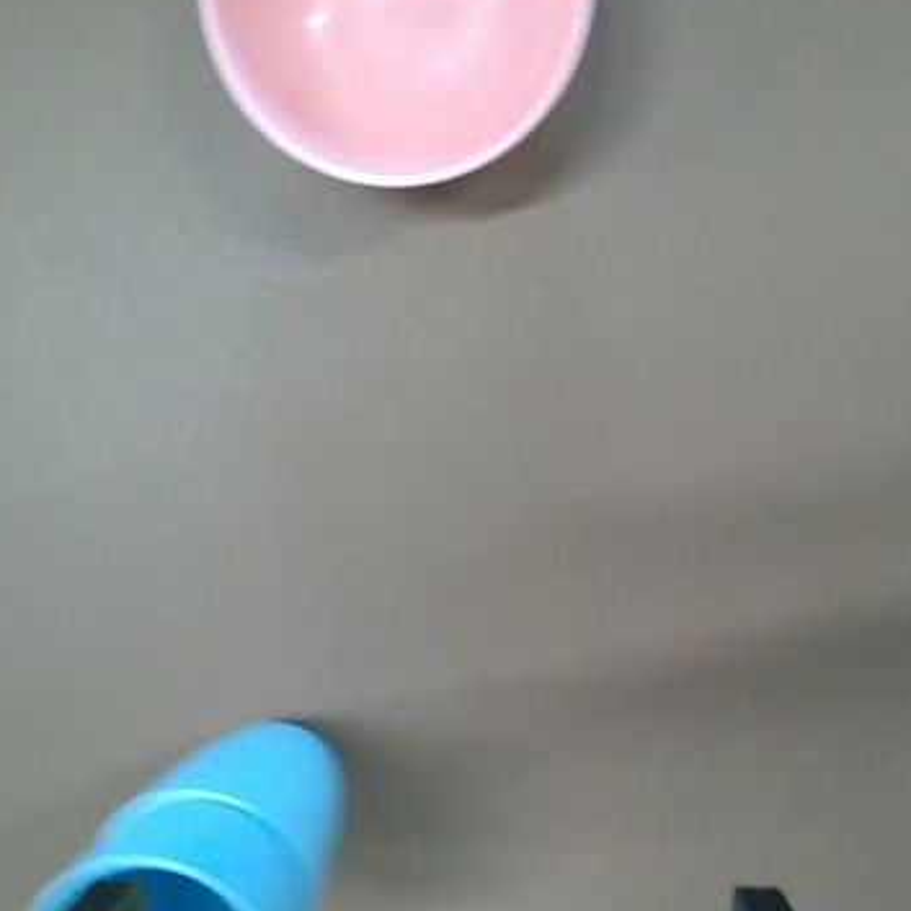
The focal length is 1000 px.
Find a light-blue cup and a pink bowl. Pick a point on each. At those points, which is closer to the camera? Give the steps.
Light-blue cup: pixel (230, 840), depth ≈ 32.8 cm
Pink bowl: pixel (396, 55), depth ≈ 38.3 cm
Depths: 32.8 < 38.3
Answer: light-blue cup
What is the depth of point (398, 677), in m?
0.44
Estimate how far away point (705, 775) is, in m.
0.44
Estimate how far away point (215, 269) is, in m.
0.41
